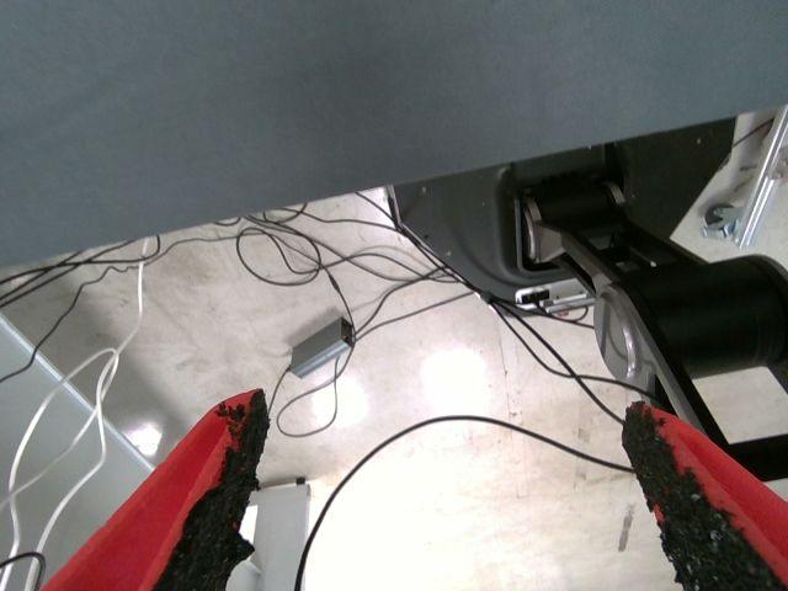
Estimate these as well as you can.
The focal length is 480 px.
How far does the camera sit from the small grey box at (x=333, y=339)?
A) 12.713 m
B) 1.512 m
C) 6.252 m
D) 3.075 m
B) 1.512 m
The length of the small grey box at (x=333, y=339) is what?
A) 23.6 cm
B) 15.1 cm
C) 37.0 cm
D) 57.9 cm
A) 23.6 cm
